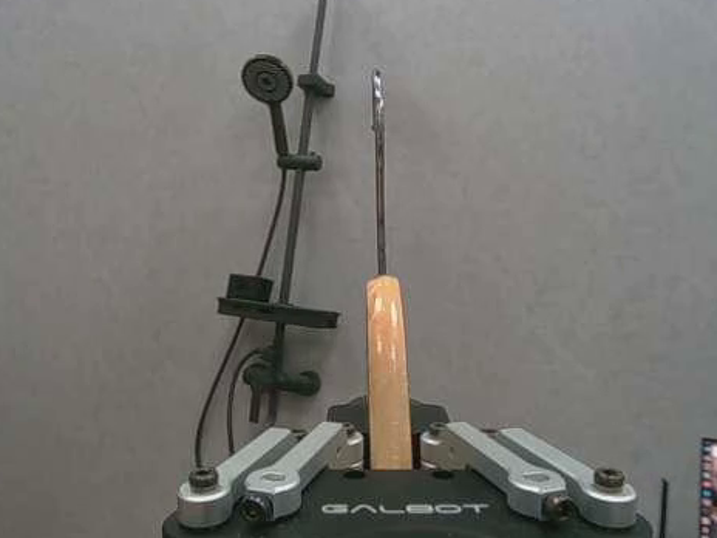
### Range to the spot at column 632, row 365?
A) 4.1 feet
B) 15.9 feet
C) 8.1 feet
A

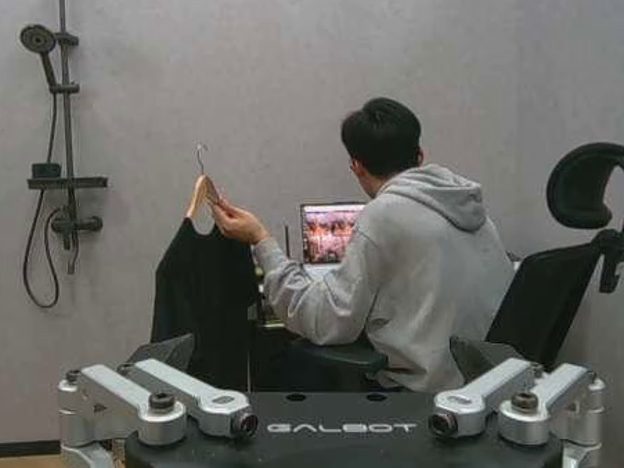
### Range to the black T-shirt at column 204, row 302?
A) 4.1 feet
B) 2.9 feet
A

